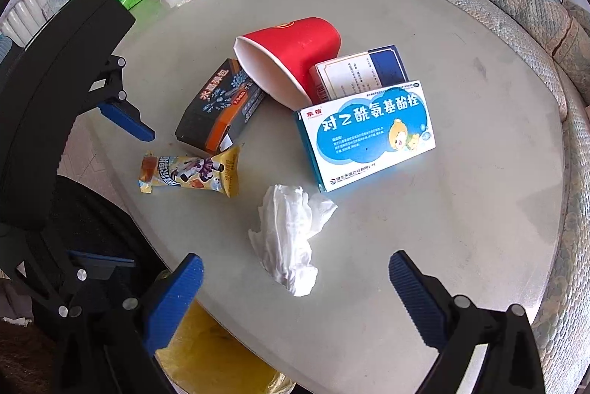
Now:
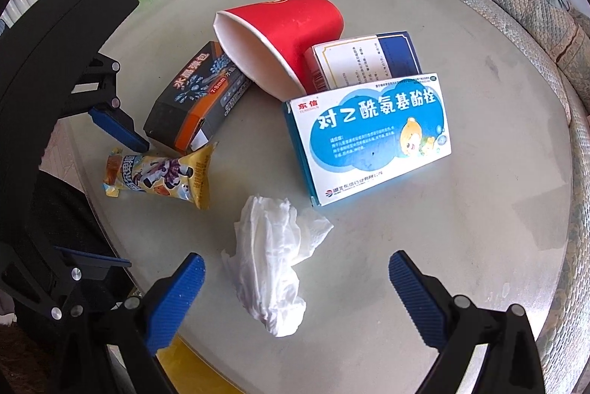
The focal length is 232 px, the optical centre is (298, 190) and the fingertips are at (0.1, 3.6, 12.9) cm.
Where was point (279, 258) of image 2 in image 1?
[296, 230]
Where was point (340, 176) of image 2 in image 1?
[341, 167]
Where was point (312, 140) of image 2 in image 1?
[318, 140]
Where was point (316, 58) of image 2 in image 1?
[319, 74]
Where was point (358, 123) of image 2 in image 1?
[354, 126]
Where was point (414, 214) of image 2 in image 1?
[405, 199]
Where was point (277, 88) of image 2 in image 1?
[289, 100]
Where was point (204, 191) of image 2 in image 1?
[233, 183]
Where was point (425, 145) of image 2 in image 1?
[411, 141]
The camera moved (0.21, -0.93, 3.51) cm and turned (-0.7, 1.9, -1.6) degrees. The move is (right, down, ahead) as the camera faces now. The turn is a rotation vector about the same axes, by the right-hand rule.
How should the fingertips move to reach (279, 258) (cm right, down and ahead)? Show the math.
Match in image 1: (296, 230)
Lens distortion: too large to triangulate
Depth by eye ≈ 10.3 cm
Right of the camera = (x − centre x) × depth ÷ focal length = (279 − 298) × 10.3 ÷ 232 = -0.8 cm
Down from the camera = (y − centre y) × depth ÷ focal length = (258 − 190) × 10.3 ÷ 232 = 3.0 cm
Offset = (right, down, depth) − fingertips = (-0.8, 3.0, 10.3) − (0.1, 3.6, 12.9) = (-0.9, -0.6, -2.6) cm
Between the fingers? maybe
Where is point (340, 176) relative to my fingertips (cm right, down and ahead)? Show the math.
Match in image 1: (341, 167)
Lens distortion: small
Corrected for the turn = (341, 167) rotated by (0.7, -1.9, 1.6) degrees = (334, 165)
Parallax in y = 165 − 176 = -11 px
Pixels from centre = 165 − 190 = -25 px
Depth = (focal length × move down − pixels from centre × move ahead) ÷ parallax = (232 × (-0.93) − (-25) × 3.51) ÷ (-11) = (-215.76 − (-87.75)) ÷ (-11) = -128.01 ÷ (-11) = 11.6 cm
Right of the camera = (x − centre x) × depth ÷ focal length = (340 − 298) × 11.6 ÷ 232 = 2.1 cm
Down from the camera = (y − centre y) × depth ÷ focal length = (176 − 190) × 11.6 ÷ 232 = -0.7 cm
Offset = (right, down, depth) − fingertips = (2.1, -0.7, 11.6) − (0.1, 3.6, 12.9) = (2.0, -4.3, -1.3) cm
Between the fingers? no
